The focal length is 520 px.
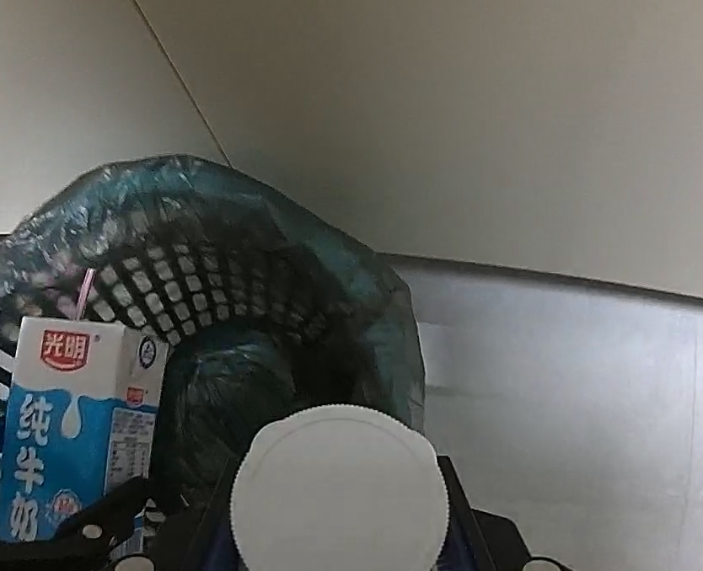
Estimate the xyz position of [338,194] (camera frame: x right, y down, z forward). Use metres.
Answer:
(-0.008, -0.054, 0.308)

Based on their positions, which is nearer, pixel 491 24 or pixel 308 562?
pixel 308 562

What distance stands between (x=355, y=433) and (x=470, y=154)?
0.625 feet

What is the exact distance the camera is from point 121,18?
0.17 m

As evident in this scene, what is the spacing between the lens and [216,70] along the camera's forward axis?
0.669 feet

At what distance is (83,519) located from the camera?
0.503 ft

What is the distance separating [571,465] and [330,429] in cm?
42.7

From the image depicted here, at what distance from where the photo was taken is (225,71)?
204 millimetres

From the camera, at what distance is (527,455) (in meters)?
0.44

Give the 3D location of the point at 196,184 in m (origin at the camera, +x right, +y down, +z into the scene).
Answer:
(-0.077, -0.052, 0.251)

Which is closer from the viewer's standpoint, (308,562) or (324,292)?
(308,562)

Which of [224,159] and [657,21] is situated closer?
[657,21]

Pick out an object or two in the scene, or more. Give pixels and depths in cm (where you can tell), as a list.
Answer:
- bin (245,268)
- white-lidded container (339,504): 8.1 cm

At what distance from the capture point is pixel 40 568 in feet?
0.39

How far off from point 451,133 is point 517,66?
2.26 inches

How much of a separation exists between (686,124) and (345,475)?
0.20 m

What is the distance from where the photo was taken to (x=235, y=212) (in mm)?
247

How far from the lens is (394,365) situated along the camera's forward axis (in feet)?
0.71
